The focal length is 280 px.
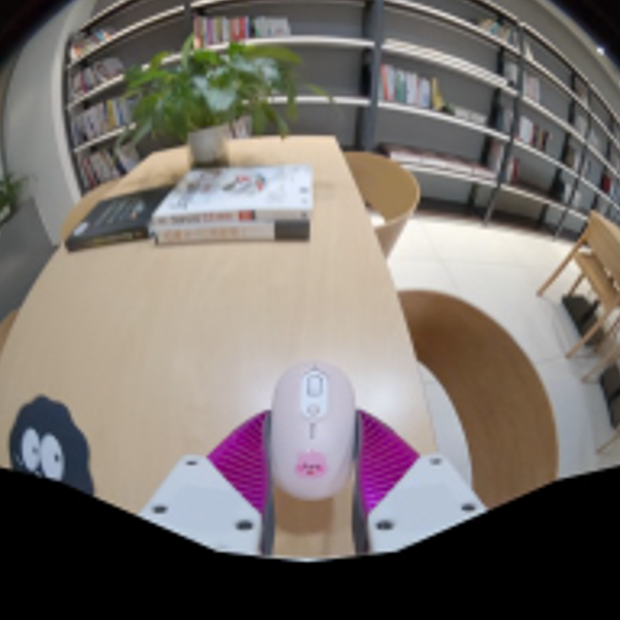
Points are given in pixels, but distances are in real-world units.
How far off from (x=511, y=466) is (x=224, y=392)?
0.40 metres

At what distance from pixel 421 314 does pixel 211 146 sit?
56.0 centimetres

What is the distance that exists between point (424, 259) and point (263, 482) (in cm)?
176.0

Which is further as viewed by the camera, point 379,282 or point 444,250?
point 444,250

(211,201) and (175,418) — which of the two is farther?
(211,201)

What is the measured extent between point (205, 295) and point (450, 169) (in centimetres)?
200.0

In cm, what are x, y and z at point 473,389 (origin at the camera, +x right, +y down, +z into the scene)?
(26.1, 12.7, 38.4)

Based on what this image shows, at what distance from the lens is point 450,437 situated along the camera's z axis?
0.95 m

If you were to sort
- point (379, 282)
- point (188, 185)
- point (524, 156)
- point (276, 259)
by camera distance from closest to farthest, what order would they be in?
point (379, 282) < point (276, 259) < point (188, 185) < point (524, 156)

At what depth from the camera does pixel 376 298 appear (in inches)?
14.22

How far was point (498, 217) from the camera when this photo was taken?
207.5 centimetres

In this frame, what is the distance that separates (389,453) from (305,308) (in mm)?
248

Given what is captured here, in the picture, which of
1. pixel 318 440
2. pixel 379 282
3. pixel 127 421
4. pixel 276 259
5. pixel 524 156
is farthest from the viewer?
pixel 524 156

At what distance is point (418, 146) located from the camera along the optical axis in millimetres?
1801

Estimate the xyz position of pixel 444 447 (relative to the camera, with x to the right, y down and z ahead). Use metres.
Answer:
(0.528, 0.541, 0.925)

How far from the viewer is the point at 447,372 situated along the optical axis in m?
0.43

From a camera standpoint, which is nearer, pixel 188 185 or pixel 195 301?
pixel 195 301

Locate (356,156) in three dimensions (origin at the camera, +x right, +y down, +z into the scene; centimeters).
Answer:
(15.7, -51.0, 83.4)

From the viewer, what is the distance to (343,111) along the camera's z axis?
158.6 centimetres

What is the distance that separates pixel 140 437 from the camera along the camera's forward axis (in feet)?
0.74

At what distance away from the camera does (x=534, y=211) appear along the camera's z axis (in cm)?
210.7

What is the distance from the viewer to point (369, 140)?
59.67 inches

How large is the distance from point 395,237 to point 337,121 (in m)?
1.53
